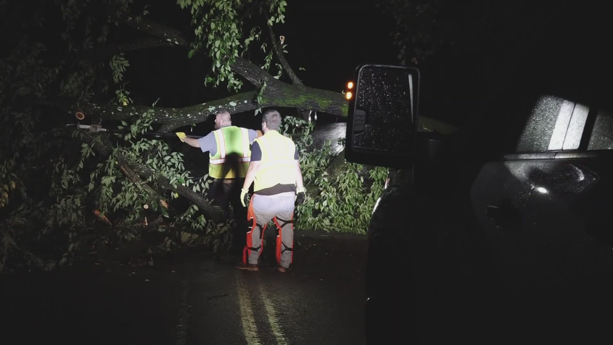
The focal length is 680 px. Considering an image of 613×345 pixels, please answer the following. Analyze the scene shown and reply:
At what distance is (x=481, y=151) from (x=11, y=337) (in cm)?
393

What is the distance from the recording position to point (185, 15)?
598 inches

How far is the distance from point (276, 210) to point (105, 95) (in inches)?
178

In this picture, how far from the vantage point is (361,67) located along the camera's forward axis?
2822 millimetres

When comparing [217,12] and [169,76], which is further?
[169,76]

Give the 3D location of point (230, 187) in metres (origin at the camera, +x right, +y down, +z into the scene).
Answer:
(-1.01, 0.20, 8.96)

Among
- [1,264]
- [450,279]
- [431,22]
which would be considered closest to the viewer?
[450,279]

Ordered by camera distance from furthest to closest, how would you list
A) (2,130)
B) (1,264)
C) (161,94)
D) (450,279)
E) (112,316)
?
(161,94) > (2,130) > (1,264) > (112,316) > (450,279)

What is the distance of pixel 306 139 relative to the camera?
10.6 m

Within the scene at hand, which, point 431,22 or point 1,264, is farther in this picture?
point 431,22

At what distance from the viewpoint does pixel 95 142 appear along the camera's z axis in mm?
8883

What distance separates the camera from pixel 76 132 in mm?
8836

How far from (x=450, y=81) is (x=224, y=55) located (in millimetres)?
2939

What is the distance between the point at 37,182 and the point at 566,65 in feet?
26.3

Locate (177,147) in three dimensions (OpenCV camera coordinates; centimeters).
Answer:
(-204, -39, 1066)

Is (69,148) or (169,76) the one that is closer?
(69,148)

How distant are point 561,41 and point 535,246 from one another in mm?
729

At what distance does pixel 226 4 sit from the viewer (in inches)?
332

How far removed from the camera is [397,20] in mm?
10938

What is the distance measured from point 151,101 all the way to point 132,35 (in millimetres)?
3376

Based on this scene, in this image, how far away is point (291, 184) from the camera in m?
7.20

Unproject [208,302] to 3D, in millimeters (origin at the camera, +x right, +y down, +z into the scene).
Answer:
(-882, 1166, 6090)

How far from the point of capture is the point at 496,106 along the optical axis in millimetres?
2543
